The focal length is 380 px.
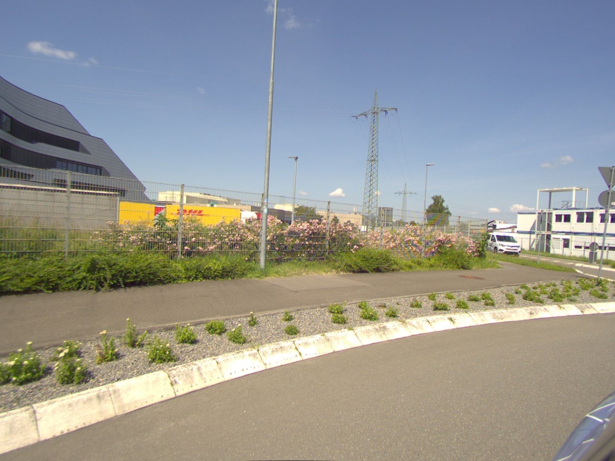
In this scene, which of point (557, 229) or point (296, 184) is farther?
point (557, 229)

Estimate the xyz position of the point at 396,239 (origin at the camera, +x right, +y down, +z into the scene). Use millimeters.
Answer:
(3635, 375, 15918)

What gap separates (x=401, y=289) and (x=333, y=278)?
5.40ft

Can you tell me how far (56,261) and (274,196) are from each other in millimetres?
5146

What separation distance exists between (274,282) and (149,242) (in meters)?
2.92

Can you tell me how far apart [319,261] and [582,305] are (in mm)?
6137

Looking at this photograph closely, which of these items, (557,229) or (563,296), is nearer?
(563,296)

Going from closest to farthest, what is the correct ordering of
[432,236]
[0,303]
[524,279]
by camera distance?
1. [0,303]
2. [524,279]
3. [432,236]

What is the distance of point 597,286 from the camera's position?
1219cm

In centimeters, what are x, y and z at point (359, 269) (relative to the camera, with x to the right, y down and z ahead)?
(149, 108, 1107)

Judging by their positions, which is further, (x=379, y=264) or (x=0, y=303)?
(x=379, y=264)

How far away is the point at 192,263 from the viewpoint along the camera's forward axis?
26.6ft

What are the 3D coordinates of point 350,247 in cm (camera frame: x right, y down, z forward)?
(134, 52, 1194)

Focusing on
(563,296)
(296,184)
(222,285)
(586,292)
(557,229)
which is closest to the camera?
(222,285)

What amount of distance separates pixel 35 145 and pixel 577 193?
85.0m

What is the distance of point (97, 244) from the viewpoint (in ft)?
25.3

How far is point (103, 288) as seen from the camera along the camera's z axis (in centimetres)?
638

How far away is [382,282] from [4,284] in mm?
7423

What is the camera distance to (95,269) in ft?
21.6

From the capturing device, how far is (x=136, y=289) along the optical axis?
6.67 m

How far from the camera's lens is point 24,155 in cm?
6435

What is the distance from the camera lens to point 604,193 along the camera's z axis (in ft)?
44.9

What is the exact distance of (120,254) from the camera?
23.6 ft
